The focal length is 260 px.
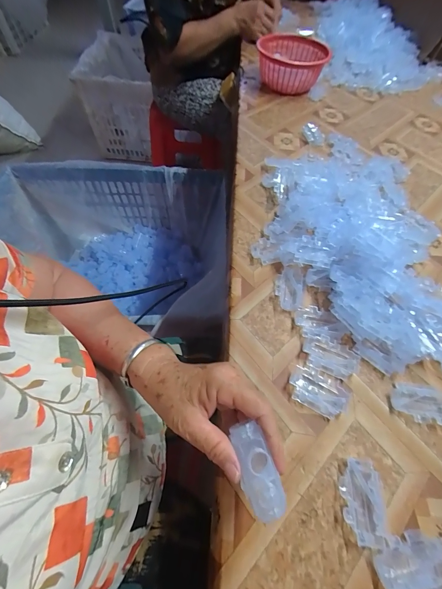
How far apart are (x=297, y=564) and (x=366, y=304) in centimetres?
27.7

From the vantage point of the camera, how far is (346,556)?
0.816 ft

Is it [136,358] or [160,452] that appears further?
[160,452]

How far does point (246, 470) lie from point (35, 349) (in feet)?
0.636

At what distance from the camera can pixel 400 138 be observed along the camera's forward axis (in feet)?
2.013

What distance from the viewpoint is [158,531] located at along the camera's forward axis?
0.354m

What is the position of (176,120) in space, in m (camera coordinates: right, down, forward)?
(-0.185, -0.728, 1.100)

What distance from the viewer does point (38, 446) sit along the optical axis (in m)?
0.182

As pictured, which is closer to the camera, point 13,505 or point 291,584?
point 13,505

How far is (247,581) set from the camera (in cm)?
23.4

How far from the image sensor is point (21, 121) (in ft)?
5.284

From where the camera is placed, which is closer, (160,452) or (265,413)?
(265,413)

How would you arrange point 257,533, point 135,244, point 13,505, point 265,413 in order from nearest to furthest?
point 13,505
point 265,413
point 257,533
point 135,244

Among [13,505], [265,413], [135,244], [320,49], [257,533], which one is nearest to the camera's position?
[13,505]

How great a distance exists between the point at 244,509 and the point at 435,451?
0.225 meters

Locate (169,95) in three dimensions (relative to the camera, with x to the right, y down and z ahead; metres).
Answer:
(-0.197, -0.760, 1.003)

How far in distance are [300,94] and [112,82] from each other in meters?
1.203

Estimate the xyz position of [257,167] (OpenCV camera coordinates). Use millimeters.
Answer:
(74, -262, 543)

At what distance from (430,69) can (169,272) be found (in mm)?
1054

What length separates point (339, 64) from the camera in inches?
30.45

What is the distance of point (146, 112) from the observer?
1.453 meters

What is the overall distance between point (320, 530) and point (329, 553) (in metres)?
0.018

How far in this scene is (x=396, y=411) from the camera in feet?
1.033
